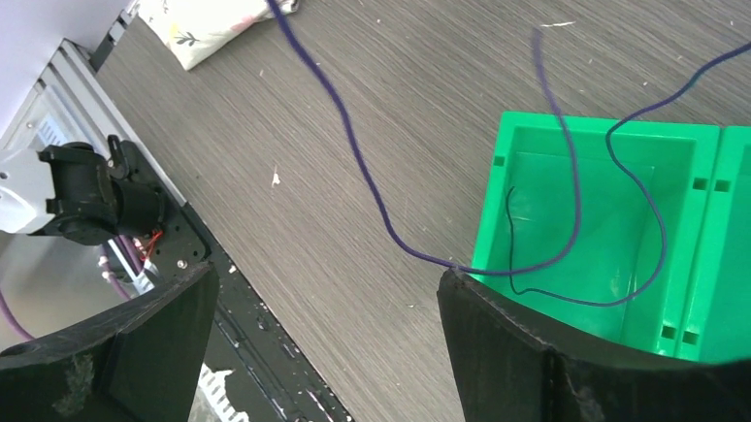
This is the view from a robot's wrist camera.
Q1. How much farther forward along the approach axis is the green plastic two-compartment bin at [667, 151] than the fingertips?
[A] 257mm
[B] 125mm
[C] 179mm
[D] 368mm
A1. B

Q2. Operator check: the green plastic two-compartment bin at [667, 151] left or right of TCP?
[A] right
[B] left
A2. A

